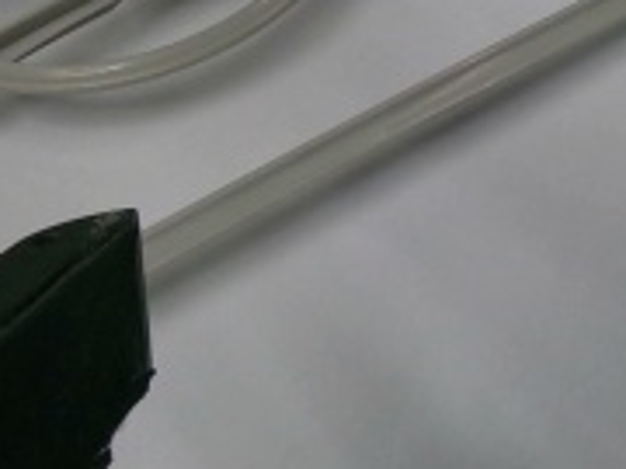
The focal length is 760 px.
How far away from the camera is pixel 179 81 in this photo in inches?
8.79

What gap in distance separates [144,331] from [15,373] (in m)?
0.024

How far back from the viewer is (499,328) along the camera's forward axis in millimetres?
159

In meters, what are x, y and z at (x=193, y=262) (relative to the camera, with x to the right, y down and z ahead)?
(-0.028, 0.006, 0.188)

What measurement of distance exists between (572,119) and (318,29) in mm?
81

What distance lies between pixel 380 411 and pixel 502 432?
2.5cm

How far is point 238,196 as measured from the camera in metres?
0.185

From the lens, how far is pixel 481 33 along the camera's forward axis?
207 millimetres

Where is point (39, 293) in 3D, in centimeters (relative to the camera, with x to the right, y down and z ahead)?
(-2.5, 0.5, 7.7)

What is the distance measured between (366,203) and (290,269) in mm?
24

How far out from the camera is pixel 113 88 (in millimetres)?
216

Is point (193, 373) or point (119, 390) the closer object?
point (119, 390)

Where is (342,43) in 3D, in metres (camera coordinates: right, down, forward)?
(0.009, -0.055, 0.217)

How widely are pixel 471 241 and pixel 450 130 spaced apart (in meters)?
0.034

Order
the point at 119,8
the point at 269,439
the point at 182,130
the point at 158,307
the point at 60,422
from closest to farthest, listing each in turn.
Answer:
the point at 60,422
the point at 269,439
the point at 158,307
the point at 182,130
the point at 119,8

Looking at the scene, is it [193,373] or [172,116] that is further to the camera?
[172,116]

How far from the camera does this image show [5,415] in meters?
0.071

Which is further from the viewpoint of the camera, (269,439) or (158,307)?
(158,307)

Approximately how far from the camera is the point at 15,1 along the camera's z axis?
261 mm

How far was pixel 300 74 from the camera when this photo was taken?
8.43 inches

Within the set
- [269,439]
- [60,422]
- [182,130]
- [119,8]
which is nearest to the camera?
[60,422]

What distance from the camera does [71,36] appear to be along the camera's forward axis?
9.69 inches
